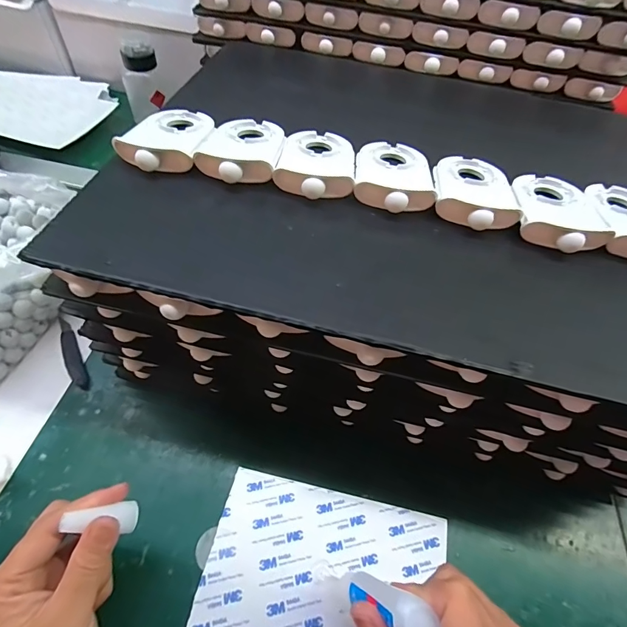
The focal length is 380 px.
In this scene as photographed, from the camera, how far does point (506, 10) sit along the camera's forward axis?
0.367 m

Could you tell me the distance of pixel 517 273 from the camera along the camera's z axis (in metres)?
0.255

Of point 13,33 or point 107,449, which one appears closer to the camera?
point 107,449

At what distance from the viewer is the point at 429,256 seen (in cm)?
25.5

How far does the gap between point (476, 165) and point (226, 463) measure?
320mm

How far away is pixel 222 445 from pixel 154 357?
4.11 inches

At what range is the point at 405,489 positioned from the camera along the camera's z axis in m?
0.322

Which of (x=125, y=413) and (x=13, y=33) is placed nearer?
(x=125, y=413)

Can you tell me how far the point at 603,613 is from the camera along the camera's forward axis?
0.930 ft

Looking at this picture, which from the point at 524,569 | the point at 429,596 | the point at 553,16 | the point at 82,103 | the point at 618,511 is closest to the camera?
the point at 429,596

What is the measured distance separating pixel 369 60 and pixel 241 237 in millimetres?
315

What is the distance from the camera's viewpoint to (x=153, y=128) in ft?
0.971

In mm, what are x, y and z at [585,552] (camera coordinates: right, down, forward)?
(217, 191, 306)

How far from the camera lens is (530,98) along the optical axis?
418 mm

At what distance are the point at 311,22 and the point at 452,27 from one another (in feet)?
0.484

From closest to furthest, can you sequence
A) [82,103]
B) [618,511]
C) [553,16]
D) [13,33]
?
[618,511] → [553,16] → [82,103] → [13,33]

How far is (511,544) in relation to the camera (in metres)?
0.305

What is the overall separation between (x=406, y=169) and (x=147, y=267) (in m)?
0.198

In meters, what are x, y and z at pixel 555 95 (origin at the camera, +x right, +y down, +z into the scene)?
(0.268, -0.241, 0.424)

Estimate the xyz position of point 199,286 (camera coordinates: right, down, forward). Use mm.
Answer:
(-66, -16, 221)

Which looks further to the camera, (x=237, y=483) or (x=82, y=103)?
(x=82, y=103)

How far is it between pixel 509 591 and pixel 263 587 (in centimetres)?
18.3

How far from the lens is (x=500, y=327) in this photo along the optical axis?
228 mm
